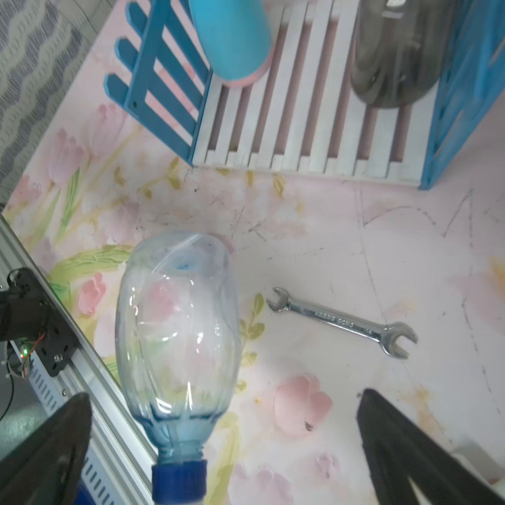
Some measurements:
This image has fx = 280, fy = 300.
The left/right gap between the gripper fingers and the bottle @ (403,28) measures 141 mm to the right.
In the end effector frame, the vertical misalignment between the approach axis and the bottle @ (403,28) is 132 mm up.
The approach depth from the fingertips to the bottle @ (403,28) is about 209 mm.
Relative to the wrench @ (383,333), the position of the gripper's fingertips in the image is lower.
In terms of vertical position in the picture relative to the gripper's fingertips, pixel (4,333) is further up.
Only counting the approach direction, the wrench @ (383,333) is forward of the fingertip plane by 161 mm.
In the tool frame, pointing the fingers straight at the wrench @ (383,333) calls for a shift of 164 mm to the right and 116 mm down.
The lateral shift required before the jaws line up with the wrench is 164 mm to the right.
